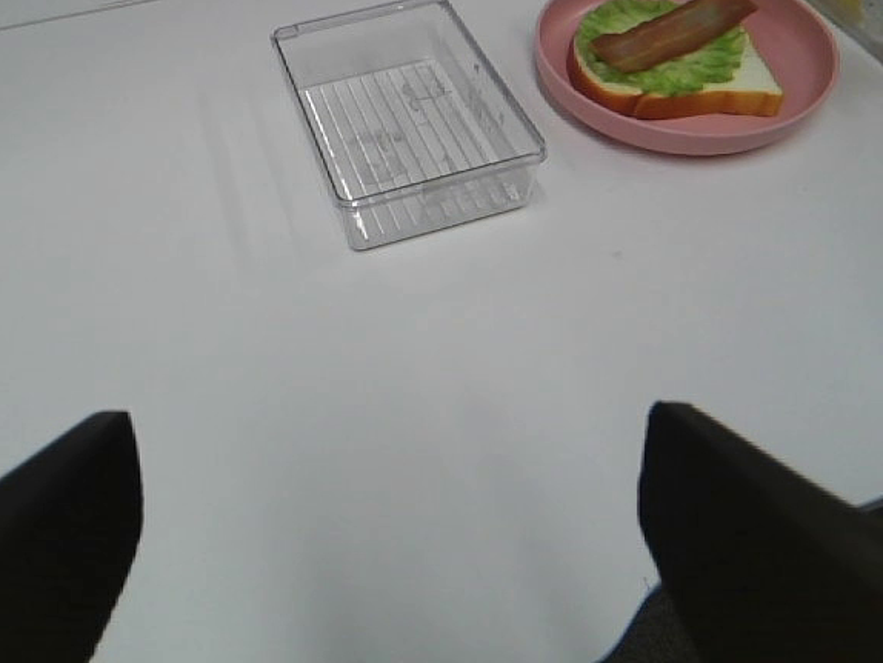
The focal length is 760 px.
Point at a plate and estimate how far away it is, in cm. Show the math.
Position in the image: (793, 39)
Endpoints: (536, 59), (837, 59)
Span in the image = 837 - 536 = 301 px
Actual span ~ 20.4 cm
Depth = focal length * actual span / span in the image = 760 * 20.4 / 301 = 51.5 cm
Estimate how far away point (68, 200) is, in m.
0.511
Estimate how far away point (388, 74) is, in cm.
59.1
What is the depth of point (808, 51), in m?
0.552
